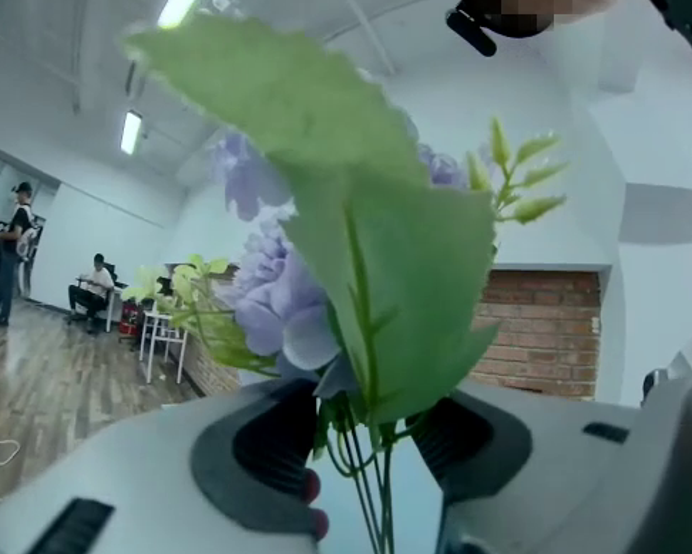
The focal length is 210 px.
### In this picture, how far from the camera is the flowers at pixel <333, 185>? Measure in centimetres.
roughly 6.0 cm

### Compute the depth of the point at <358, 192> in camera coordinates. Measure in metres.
roughly 0.060 m

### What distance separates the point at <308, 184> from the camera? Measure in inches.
roughly 2.4 in

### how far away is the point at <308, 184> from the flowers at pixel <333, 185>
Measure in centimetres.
roughly 0.8 cm

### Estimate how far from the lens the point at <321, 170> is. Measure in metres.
roughly 0.059 m

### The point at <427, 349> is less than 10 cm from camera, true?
yes

